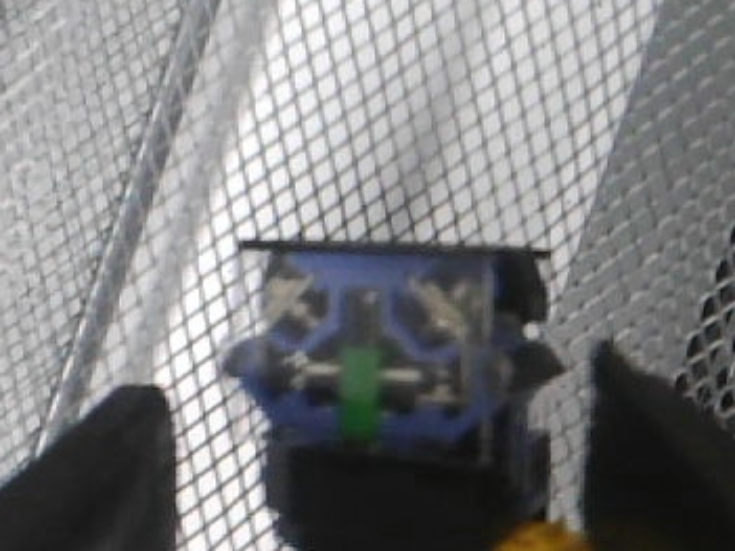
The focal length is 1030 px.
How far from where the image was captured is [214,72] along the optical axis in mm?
246

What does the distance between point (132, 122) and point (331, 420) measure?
14.8cm

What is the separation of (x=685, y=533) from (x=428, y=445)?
1.26 inches

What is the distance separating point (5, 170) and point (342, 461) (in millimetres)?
158

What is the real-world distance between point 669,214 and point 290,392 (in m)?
0.155

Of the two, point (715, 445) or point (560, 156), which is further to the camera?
point (560, 156)

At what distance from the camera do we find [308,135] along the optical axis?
0.814 ft

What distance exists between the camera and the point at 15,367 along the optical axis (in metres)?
0.252

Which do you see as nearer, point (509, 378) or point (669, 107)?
point (509, 378)

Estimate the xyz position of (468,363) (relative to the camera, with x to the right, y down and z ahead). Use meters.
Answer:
(0.011, 0.010, 0.117)

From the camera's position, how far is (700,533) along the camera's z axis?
0.302ft

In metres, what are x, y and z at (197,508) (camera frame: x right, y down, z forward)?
(-0.041, 0.056, 0.254)

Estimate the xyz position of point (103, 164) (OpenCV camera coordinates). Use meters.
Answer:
(-0.063, -0.027, 0.247)

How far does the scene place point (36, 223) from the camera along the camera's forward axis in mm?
248

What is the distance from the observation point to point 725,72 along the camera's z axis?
0.247 meters

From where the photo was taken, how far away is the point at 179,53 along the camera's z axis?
9.67 inches

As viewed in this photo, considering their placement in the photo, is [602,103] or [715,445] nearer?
[715,445]

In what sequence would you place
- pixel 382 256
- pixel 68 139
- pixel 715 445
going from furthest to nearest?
pixel 68 139 > pixel 382 256 > pixel 715 445

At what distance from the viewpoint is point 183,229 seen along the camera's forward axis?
9.84 inches

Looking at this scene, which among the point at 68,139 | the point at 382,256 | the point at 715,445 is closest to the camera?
the point at 715,445

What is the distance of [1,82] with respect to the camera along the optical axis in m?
0.242

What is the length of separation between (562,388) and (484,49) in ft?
0.275

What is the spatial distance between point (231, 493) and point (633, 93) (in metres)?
0.137
